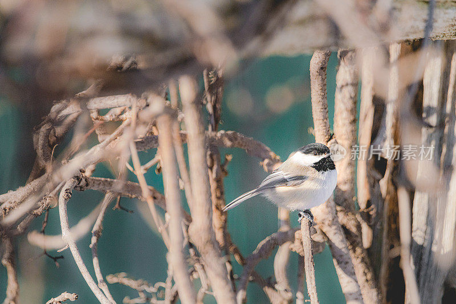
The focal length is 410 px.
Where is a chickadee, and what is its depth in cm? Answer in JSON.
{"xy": [298, 181], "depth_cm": 39.4}
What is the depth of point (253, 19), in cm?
32.4
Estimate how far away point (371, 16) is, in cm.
36.4
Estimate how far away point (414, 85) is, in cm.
45.7
